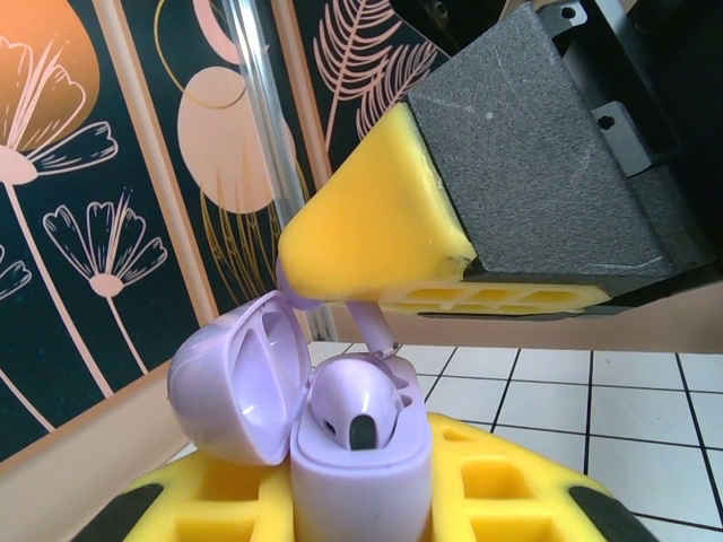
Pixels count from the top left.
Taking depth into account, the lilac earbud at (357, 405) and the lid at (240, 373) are 1.8 cm apart.
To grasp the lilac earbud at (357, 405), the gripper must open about 1.4 cm.
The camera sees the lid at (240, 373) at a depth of 6.6 cm.
